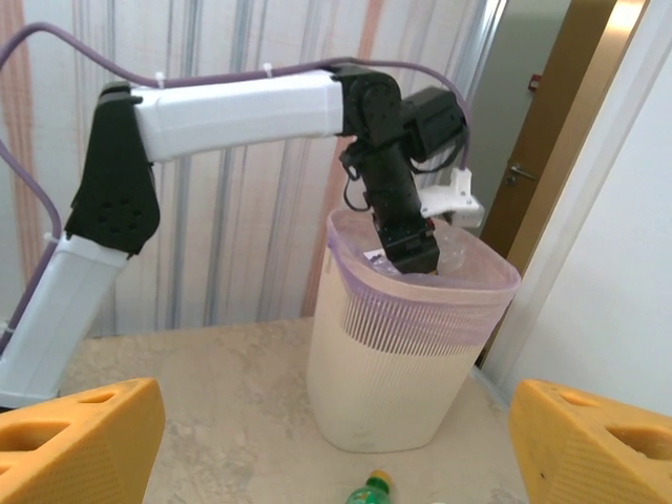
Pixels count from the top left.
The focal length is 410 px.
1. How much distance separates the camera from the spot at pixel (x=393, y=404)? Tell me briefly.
From where the picture was taken, the spot at pixel (x=393, y=404) is about 56.6cm away.
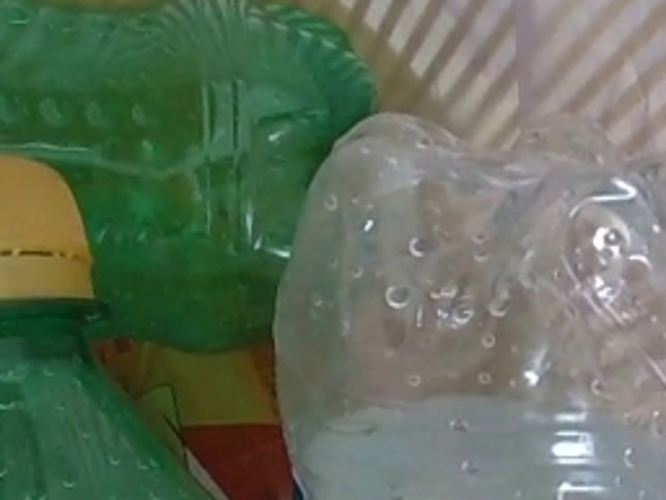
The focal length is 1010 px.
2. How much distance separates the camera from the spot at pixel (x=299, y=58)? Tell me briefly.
From where the picture was taken, the spot at pixel (x=299, y=58) is about 14.5cm away.
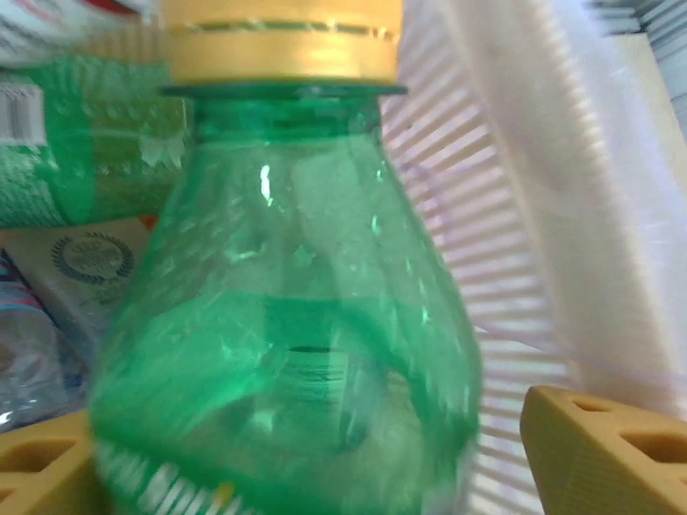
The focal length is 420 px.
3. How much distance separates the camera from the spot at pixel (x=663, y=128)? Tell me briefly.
From where the picture was taken, the spot at pixel (x=663, y=128) is about 64.4cm away.
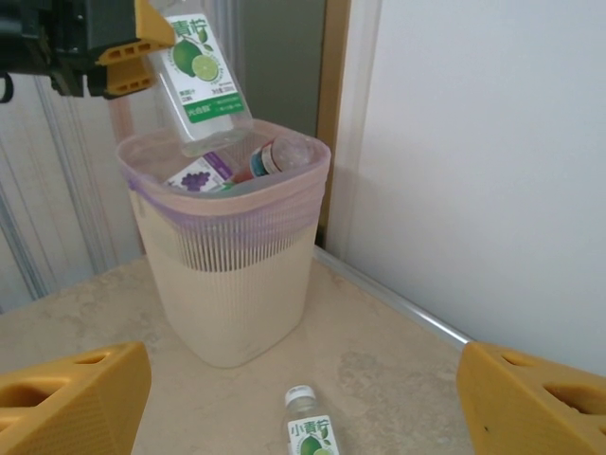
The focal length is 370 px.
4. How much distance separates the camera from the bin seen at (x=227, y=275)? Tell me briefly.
From where the picture was taken, the bin seen at (x=227, y=275) is about 46.0cm away.
